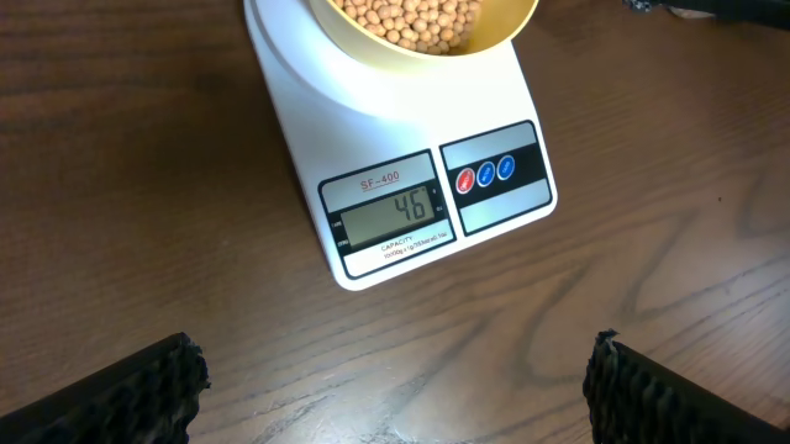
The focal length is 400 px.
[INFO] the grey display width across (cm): 1.9
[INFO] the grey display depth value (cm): 22.3
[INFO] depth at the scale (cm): 22.5
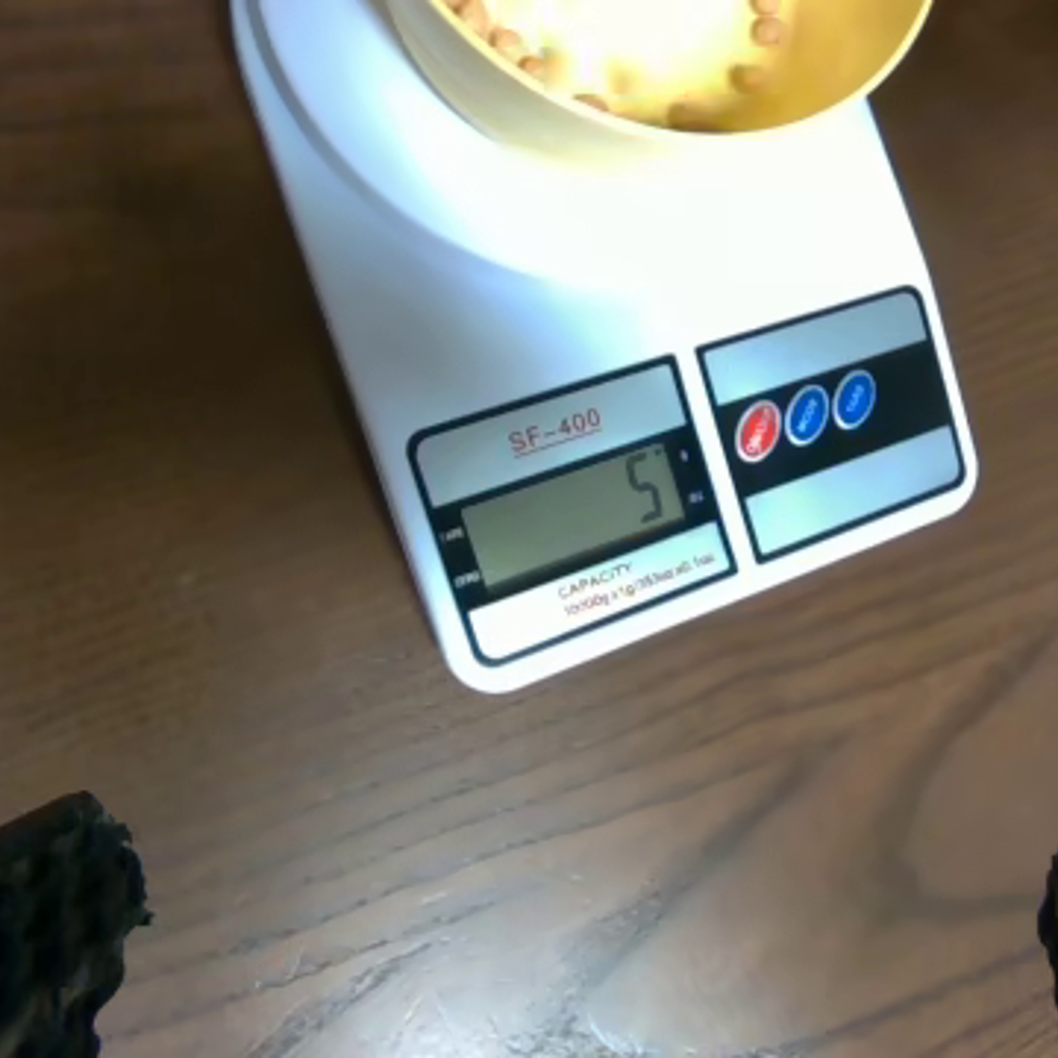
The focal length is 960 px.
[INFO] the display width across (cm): 1.8
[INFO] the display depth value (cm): 22.3
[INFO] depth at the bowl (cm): 19.3
